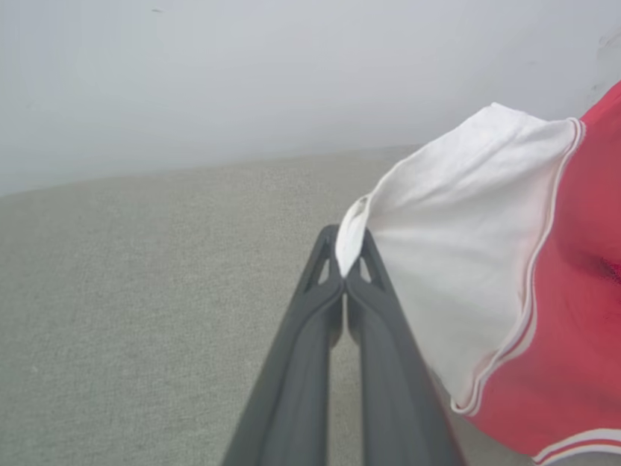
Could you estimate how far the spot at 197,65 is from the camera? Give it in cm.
54.9 cm.

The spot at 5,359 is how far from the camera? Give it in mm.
301 mm.

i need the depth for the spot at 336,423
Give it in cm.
24.8 cm.

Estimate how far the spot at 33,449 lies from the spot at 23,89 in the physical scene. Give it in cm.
49.7 cm.

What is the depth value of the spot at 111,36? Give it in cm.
50.8 cm.

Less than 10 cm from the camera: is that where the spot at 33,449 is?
No.

